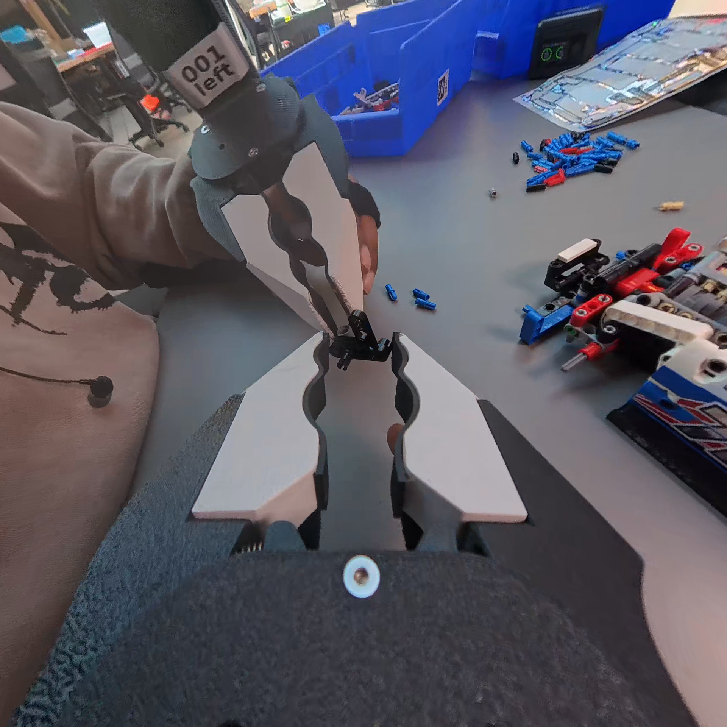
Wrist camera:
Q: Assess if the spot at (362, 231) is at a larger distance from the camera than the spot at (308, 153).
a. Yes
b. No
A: a
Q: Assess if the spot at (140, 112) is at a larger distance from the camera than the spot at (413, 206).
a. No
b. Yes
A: b
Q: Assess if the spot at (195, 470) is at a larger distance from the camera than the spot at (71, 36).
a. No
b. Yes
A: a
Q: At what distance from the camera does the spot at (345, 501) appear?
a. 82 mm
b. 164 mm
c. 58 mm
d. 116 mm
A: b
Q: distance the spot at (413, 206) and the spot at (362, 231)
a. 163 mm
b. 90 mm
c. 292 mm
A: a
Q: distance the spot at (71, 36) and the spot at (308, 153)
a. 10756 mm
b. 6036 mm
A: b
